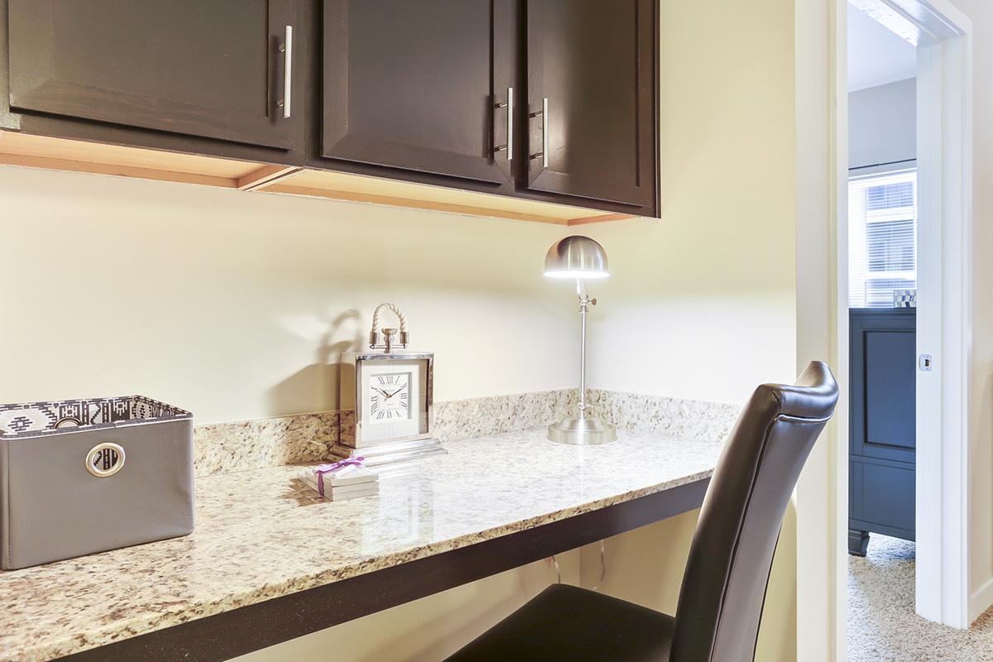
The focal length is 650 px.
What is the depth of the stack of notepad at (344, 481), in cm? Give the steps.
Edge pixels: (305, 488), (379, 479)
Actual span ≈ 14.2 cm
Span in pixels = sqrt((379 - 305)^2 + (488 - 479)^2) = 75 px
Distance from the camera = focal length * actual span / span in pixels = 650 * 14.2 / 75 = 123.1 cm
